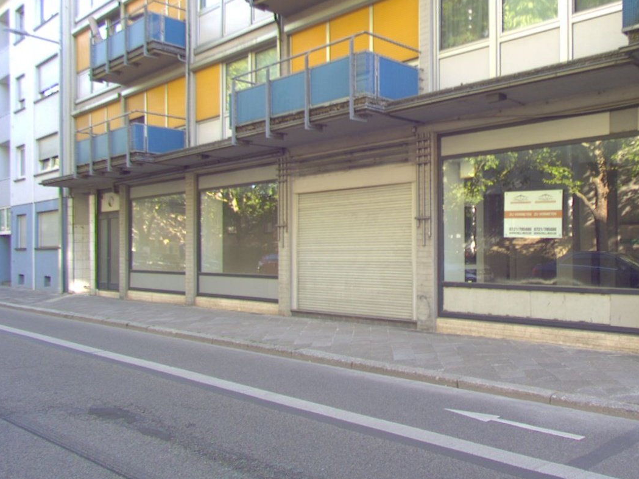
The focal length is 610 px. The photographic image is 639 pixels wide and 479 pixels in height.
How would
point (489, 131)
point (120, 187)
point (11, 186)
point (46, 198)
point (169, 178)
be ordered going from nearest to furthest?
point (489, 131)
point (169, 178)
point (120, 187)
point (46, 198)
point (11, 186)

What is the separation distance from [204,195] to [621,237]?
36.5 feet

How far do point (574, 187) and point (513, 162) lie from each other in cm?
418

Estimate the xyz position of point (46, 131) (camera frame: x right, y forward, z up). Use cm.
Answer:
(-1004, 2444, 394)

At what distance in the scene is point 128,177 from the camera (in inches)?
734

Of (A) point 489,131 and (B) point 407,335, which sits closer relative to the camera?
(A) point 489,131

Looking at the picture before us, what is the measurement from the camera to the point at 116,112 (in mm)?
20093

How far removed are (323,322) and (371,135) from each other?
3.77 metres

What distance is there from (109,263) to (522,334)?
1495 cm

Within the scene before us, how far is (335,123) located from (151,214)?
1095cm

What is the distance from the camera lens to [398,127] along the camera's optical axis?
1087 centimetres

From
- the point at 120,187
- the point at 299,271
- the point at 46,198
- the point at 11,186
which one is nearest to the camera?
the point at 299,271

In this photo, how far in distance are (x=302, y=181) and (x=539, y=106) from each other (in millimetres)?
5716

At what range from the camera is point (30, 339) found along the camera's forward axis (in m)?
12.2

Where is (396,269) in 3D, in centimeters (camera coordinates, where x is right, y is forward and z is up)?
(142, 1104, -54)

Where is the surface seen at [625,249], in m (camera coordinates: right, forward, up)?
(8.32, 15.59, -0.28)

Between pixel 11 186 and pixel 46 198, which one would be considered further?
pixel 11 186

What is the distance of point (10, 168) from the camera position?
2781cm

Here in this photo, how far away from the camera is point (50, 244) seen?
24.5m

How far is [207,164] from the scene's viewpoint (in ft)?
51.8

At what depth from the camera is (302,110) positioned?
10.8 meters

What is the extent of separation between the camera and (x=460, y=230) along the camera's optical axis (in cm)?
1058

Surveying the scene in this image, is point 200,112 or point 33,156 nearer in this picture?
point 200,112
